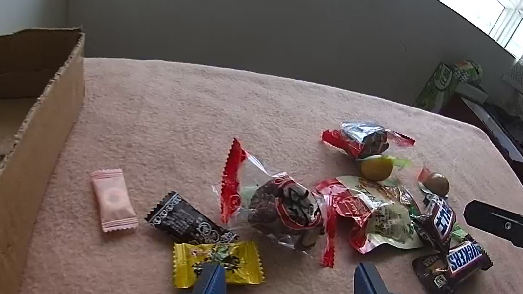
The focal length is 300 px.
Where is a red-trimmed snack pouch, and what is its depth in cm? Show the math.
Position in the image: (275, 203)
Endpoints: (263, 233), (297, 182)
Span in the image = √((297 − 263)² + (233 − 182)²) = 61 px
Real span ≈ 3.6 cm
Depth = focal length × real span ÷ span in the image = 300 × 3.6 ÷ 61 = 17.7 cm
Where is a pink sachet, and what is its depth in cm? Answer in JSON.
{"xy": [117, 215], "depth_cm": 15.3}
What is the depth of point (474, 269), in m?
0.208
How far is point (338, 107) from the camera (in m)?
0.334
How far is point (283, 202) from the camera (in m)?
0.168
